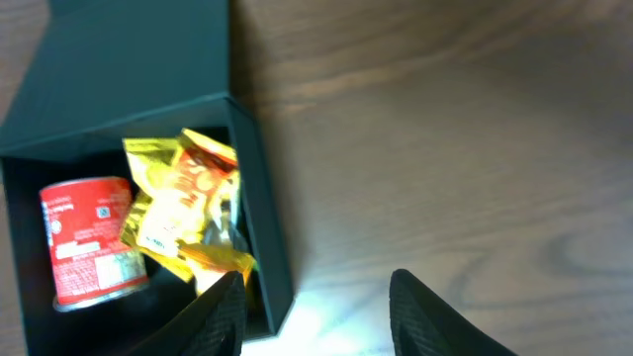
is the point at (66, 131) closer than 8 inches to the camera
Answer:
no
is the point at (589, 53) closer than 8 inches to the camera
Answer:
no
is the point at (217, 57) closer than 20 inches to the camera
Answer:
yes
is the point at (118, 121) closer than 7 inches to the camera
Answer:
no
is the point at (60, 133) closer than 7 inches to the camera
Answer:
no
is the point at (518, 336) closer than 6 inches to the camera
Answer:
no
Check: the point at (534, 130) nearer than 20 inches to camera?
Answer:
yes
